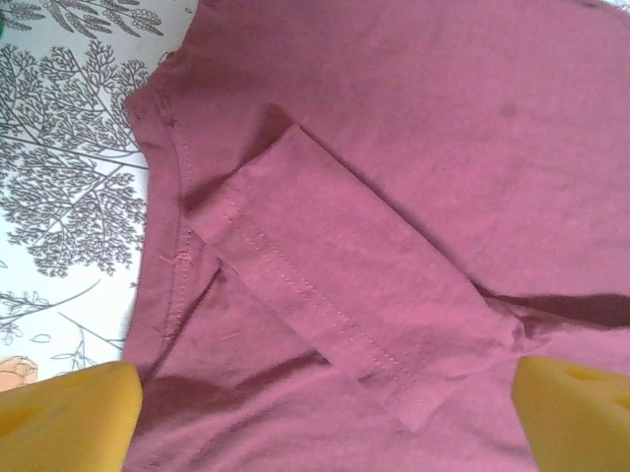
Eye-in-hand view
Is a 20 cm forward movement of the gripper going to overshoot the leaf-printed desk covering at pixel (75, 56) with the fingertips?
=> yes
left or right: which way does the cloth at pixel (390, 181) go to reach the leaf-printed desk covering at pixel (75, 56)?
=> left
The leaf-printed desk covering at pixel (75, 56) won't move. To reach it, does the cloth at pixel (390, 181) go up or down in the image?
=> up
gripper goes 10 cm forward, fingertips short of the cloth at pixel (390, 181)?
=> yes
